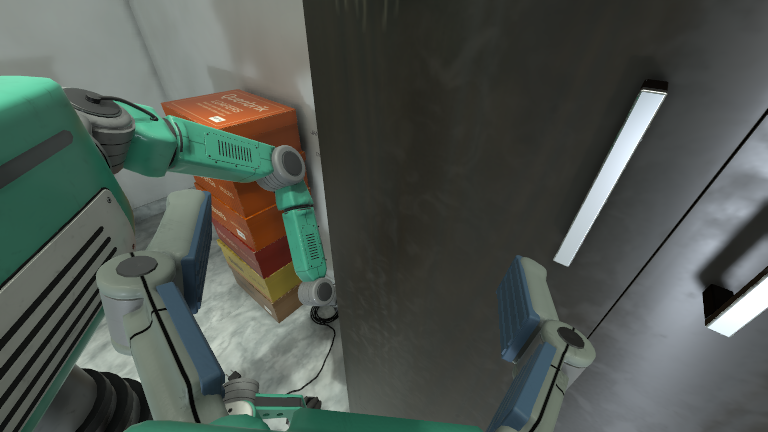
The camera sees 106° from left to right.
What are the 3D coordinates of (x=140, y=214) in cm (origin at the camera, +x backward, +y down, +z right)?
(-176.3, -0.9, -147.3)

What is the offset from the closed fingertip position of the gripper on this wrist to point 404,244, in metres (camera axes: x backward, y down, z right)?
(-0.218, 0.020, 0.030)

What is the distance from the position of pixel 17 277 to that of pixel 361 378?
578 mm

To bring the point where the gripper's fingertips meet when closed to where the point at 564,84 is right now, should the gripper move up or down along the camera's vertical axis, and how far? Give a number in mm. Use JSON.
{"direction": "up", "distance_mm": 93}

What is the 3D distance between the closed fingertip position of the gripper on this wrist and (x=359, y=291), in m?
0.362

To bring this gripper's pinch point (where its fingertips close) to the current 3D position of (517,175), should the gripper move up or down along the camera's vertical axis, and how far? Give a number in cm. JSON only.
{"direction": "up", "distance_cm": 4.4}

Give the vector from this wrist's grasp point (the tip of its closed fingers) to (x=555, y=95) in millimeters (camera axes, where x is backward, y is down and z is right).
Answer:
(-57, -89, 114)

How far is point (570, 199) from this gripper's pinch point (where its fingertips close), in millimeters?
160

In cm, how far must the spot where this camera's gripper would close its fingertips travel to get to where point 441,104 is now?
15.8

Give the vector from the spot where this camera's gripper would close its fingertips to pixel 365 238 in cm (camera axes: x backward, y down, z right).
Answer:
(-26.4, 1.7, -1.8)

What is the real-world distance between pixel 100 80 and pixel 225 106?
1078mm

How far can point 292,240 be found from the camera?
2.477ft

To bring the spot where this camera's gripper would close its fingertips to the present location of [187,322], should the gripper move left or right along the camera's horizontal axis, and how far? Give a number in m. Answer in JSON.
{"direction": "left", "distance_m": 0.036}

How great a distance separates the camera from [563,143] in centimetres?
19.2

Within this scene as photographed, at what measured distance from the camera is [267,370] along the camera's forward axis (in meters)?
1.082

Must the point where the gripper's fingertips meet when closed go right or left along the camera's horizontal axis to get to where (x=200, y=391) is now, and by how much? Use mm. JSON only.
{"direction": "left", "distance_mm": 28}

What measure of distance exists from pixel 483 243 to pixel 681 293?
0.131 metres

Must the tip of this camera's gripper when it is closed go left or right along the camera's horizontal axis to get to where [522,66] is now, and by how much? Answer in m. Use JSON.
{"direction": "right", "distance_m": 0.095}

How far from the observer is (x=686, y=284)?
184 mm

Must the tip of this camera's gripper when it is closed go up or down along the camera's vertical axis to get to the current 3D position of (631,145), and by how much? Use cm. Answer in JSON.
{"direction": "up", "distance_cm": 4.9}
